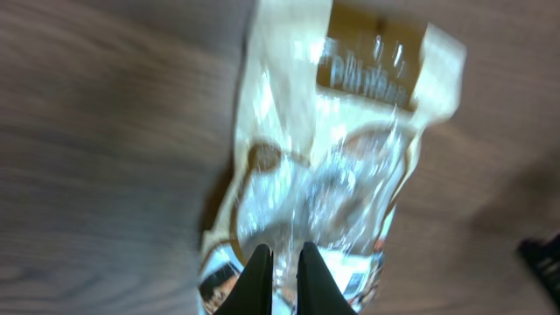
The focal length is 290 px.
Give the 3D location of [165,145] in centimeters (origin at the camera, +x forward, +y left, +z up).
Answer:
(18.9, 7.7, 0.8)

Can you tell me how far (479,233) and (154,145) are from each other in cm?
30.9

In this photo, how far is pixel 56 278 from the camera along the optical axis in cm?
19.3

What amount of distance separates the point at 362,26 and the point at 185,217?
0.569 ft

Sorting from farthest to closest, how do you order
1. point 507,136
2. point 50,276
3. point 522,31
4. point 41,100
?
point 507,136, point 522,31, point 50,276, point 41,100

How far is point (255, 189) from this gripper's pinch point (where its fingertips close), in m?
0.098

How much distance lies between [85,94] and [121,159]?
0.044 meters

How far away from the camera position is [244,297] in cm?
6.2

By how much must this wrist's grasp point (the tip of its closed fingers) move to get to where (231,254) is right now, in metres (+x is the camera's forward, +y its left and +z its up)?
(0.100, 0.033, -0.033)

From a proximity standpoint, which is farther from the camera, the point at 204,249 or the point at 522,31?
the point at 522,31

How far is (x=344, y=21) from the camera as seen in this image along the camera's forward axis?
0.169 meters

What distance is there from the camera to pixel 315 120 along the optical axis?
18.5 cm

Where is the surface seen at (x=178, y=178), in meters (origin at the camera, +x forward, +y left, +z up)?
(0.196, 0.071, -0.014)

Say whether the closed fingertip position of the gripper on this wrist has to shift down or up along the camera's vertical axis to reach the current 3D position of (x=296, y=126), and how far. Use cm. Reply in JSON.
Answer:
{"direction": "up", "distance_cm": 5.4}

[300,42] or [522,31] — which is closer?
[300,42]

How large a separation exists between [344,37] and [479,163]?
18.7 cm

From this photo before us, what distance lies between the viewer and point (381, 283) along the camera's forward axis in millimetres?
266

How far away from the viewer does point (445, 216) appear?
26.5cm

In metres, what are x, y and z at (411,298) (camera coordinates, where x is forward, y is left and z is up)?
(0.281, -0.130, -0.141)

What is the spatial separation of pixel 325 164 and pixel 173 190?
0.106 metres

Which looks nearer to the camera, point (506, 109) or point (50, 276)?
point (50, 276)

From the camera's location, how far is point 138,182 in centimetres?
19.1

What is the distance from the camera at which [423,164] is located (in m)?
0.244

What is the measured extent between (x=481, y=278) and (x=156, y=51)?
0.371 metres

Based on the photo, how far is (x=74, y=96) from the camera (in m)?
0.170

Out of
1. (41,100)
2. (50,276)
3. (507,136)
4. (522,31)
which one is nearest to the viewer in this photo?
(41,100)

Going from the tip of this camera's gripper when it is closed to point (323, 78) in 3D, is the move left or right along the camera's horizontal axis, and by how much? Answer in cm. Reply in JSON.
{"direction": "right", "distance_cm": 2.7}
